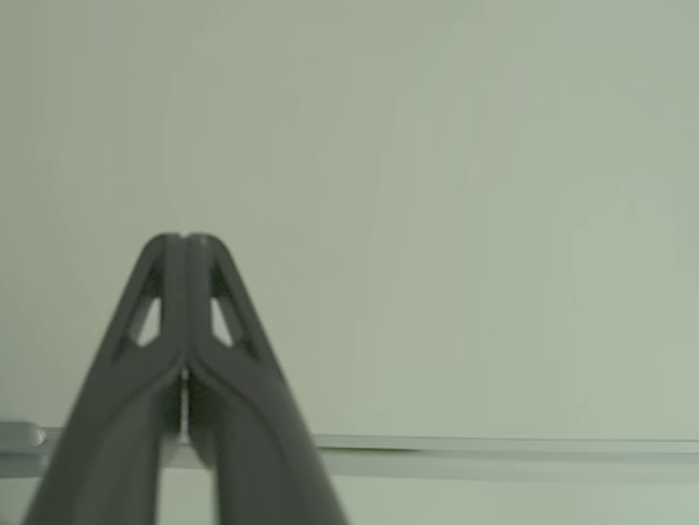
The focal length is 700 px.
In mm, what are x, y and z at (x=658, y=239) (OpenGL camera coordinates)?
(276, 23, -724)

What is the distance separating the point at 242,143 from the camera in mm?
621

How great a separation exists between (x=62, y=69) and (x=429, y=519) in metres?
0.750

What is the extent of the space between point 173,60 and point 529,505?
725 millimetres

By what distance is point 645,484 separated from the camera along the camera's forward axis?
957 mm

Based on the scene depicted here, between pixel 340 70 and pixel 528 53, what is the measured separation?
0.146 meters

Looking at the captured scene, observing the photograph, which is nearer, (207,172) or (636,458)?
(207,172)

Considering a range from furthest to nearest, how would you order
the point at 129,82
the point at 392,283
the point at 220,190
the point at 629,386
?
the point at 629,386 → the point at 392,283 → the point at 220,190 → the point at 129,82

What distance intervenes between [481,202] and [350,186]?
0.118 m

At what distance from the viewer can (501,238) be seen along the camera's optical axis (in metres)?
0.713

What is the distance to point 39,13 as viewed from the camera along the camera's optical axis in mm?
520

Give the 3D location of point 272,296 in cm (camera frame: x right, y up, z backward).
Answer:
(-7.9, -3.5, -73.6)

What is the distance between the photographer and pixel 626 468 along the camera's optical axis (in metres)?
0.932

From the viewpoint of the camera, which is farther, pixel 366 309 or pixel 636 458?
pixel 636 458

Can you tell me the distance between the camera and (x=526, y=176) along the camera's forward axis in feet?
2.199

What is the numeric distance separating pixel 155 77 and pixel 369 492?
0.616 metres

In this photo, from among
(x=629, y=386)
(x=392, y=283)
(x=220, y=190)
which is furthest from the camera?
(x=629, y=386)

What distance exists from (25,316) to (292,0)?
1.466 feet

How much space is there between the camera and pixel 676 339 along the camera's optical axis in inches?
31.83

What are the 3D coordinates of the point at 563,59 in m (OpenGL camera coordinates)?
(0.167, 0.163, -0.602)

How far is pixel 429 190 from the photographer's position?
673mm

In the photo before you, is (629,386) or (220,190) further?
(629,386)

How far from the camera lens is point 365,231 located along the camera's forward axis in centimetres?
69.7
